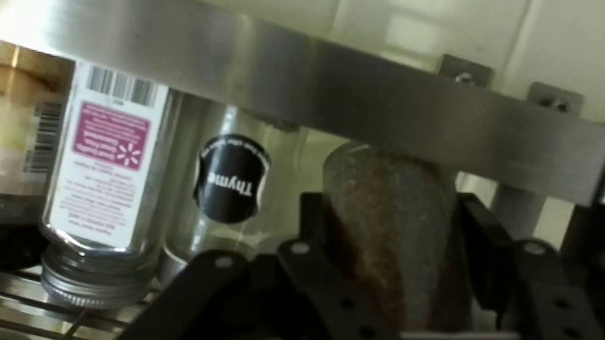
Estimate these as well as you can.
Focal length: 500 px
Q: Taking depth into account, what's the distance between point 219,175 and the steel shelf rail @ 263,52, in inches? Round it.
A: 2in
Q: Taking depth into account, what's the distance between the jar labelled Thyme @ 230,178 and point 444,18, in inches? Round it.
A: 5in
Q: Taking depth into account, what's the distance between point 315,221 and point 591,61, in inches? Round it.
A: 7in
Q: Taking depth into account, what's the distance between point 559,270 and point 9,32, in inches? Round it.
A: 6in
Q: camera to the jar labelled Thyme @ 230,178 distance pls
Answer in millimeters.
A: 173mm
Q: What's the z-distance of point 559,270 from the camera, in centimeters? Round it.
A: 11cm
